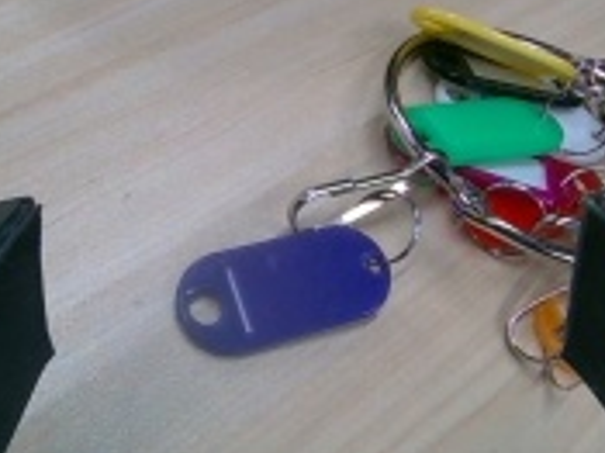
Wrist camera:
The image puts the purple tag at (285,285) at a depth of 6.2 inches.
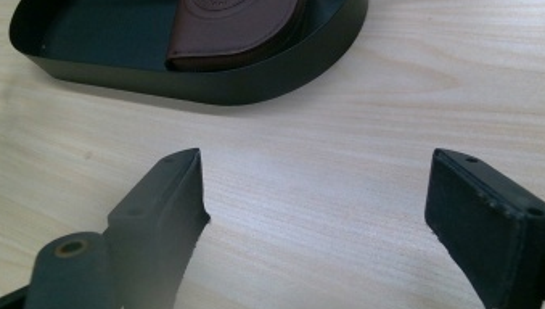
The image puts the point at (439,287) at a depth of 5.2 inches.
